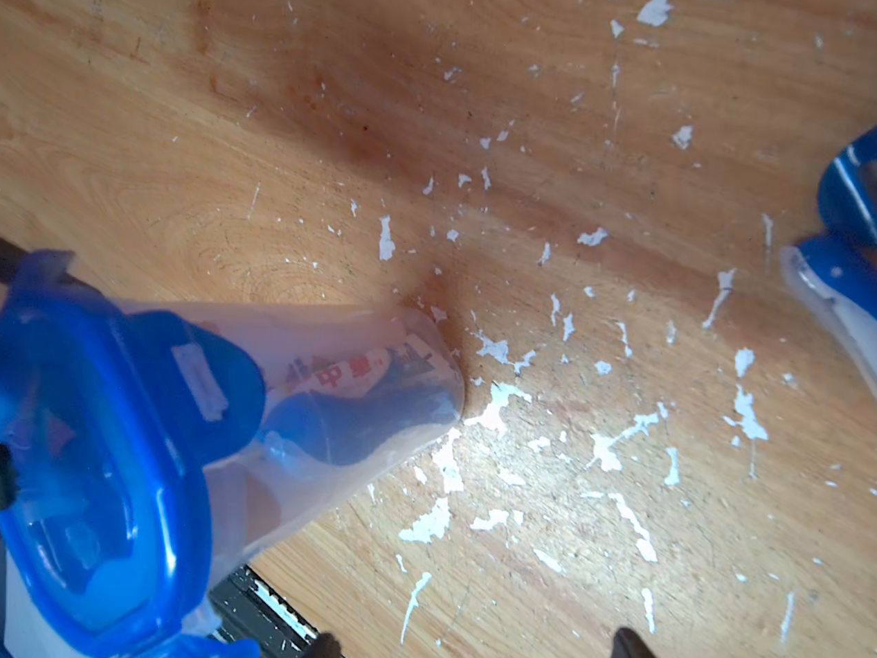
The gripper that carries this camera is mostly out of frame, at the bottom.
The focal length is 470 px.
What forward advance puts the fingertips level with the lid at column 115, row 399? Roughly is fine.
22 mm
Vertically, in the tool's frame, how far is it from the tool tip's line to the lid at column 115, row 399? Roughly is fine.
44 mm up
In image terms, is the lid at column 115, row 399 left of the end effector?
yep
